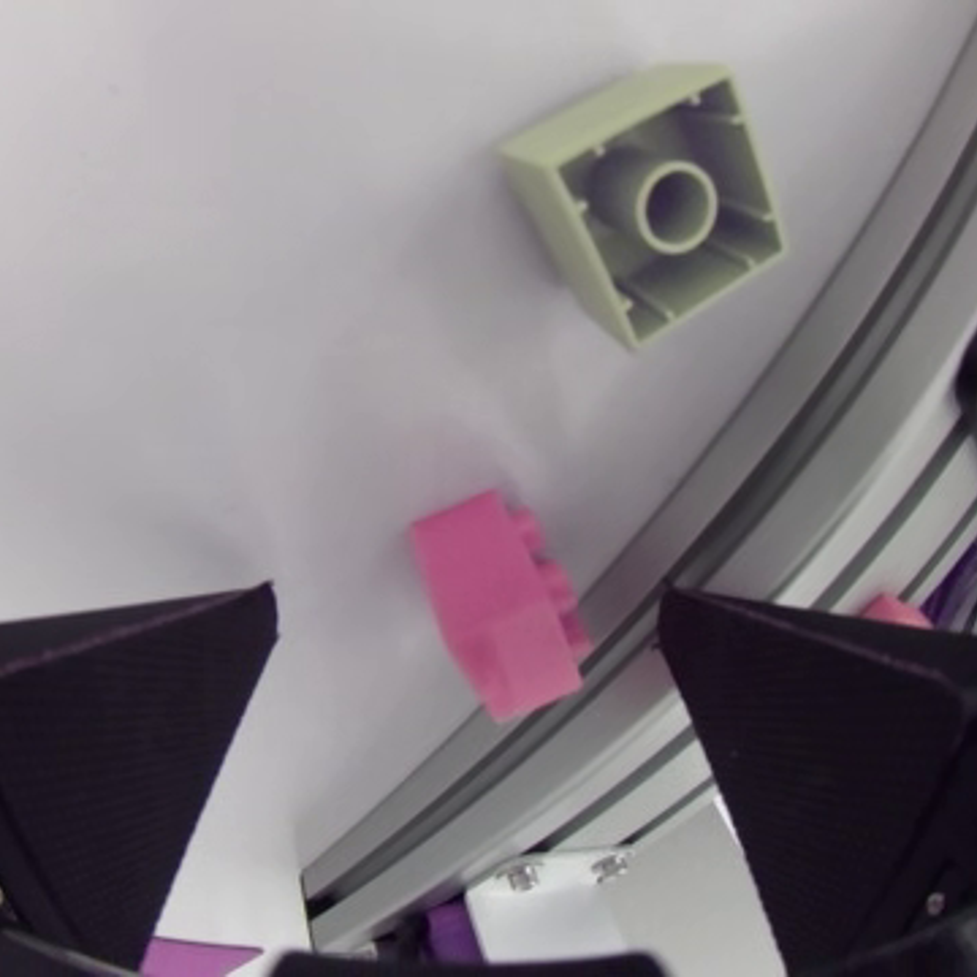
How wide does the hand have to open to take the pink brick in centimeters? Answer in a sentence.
The real-world width of the pink brick is close to 2.4 cm.
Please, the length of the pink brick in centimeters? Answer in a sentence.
At full length, the pink brick measures close to 4.3 cm.
